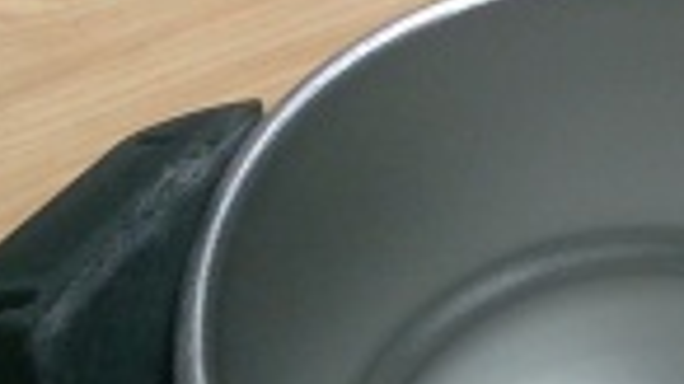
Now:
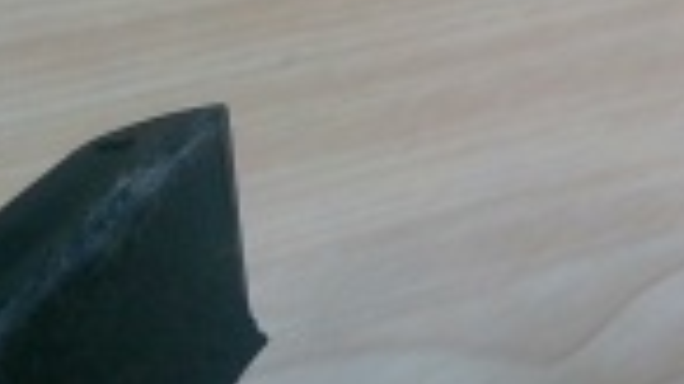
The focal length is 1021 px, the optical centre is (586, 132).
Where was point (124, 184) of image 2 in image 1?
on the gripper
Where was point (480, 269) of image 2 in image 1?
out of view
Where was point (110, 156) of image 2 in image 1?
on the gripper
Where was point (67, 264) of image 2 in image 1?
on the gripper
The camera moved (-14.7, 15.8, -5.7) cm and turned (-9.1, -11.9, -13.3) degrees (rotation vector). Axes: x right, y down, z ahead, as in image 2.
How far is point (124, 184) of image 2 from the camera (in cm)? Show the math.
Match in image 1: it moves with the camera, so can't triangulate
Depth by eye ≈ 7.8 cm
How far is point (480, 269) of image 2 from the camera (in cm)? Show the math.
Match in image 1: out of view, so can't triangulate
Depth by eye ≈ 16.1 cm
